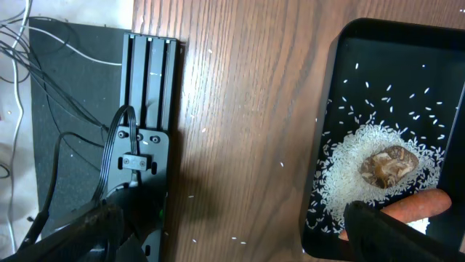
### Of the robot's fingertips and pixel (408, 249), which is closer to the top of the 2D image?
the robot's fingertips

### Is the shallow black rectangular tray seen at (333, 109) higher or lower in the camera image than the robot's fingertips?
higher

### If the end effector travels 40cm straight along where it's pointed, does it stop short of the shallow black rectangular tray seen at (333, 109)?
nope

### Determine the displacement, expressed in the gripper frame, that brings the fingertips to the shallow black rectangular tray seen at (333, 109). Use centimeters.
12.0cm to the right, 2.9cm down, 19.7cm forward

